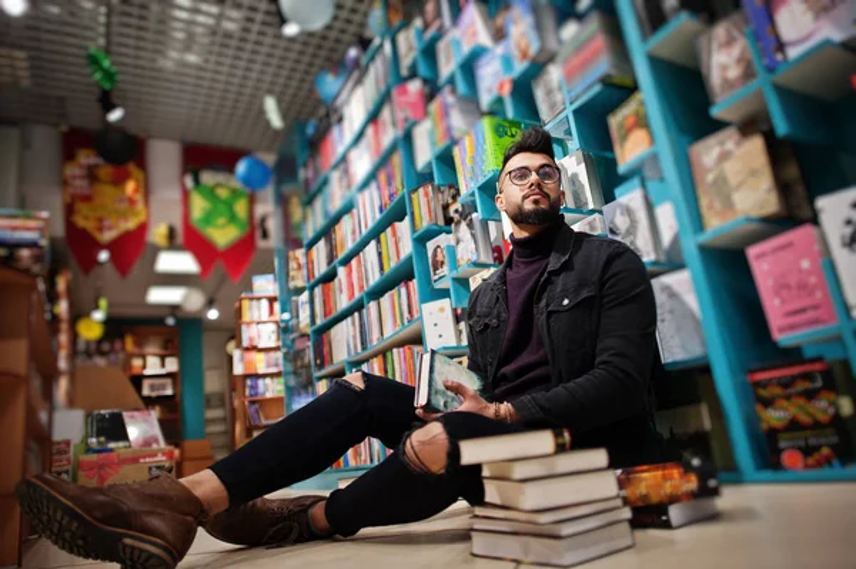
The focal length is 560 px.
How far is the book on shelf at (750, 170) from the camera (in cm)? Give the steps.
Endpoints: (692, 176), (802, 177)
True span ~ 24.2 cm
Span in pixels = sqrt((802 - 692)**2 + (177 - 176)**2) = 110 px
Distance from the camera = focal length * true span / span in pixels = 560 * 24.2 / 110 = 123.2 cm
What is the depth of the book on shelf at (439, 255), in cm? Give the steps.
Endpoints: (438, 235), (442, 277)
True span ~ 17.8 cm
Span in pixels = sqrt((442 - 438)**2 + (277 - 235)**2) = 42 px
Distance from the camera = focal length * true span / span in pixels = 560 * 17.8 / 42 = 237.3 cm
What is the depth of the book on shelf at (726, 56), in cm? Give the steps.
Endpoints: (718, 21), (733, 92)
True span ~ 16.6 cm
Span in pixels = sqrt((733 - 718)**2 + (92 - 21)**2) = 73 px
Distance from the camera = focal length * true span / span in pixels = 560 * 16.6 / 73 = 127.3 cm
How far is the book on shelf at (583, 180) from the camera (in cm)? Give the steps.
Endpoints: (576, 150), (586, 210)
True span ~ 16.5 cm
Span in pixels = sqrt((586 - 576)**2 + (210 - 150)**2) = 61 px
Distance from the camera = focal length * true span / span in pixels = 560 * 16.5 / 61 = 151.5 cm
